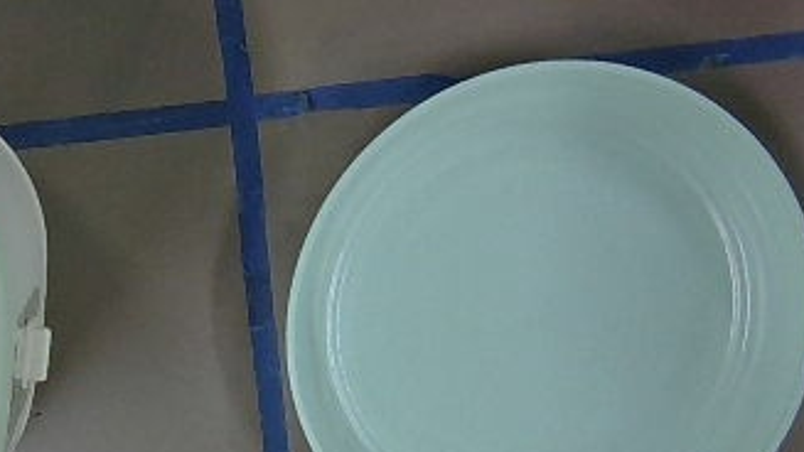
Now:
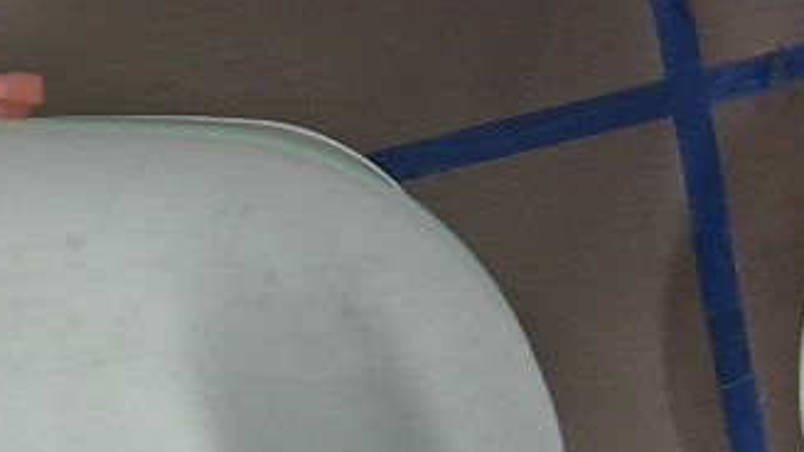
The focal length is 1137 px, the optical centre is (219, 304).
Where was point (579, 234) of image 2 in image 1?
[157, 204]
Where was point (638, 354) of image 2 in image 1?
[193, 298]
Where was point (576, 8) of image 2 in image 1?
[167, 38]
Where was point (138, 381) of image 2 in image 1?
out of view
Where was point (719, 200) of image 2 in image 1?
[257, 191]
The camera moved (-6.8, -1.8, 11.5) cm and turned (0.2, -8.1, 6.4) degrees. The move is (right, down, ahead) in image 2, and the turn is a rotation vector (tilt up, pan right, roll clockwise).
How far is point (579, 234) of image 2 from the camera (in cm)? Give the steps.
In image 1: (157, 204)
Lens distortion: small
Without the rotation = (157, 204) rotated by (-0.2, 8.1, -6.4) degrees = (307, 206)
Parallax in x = 307 - 579 = -272 px
Pixels from centre = 307 - 219 = 88 px
Depth = (focal length · move right - pixels from centre · move ahead) / parallax = (1137 · (-6.8) - 88 · 11.5) / (-272) = (-7731.6 - 1012) / (-272) = -8743.6 / (-272) = 32.1 cm
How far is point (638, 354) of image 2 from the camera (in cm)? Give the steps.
In image 1: (193, 298)
Lens distortion: small
Without the rotation = (193, 298) rotated by (-0.2, 8.1, -6.4) degrees = (354, 296)
Parallax in x = 354 - 638 = -284 px
Pixels from centre = 354 - 219 = 135 px
Depth = (focal length · move right - pixels from centre · move ahead) / parallax = (1137 · (-6.8) - 135 · 11.5) / (-284) = (-7731.6 - 1552.5) / (-284) = -9284.1 / (-284) = 32.7 cm
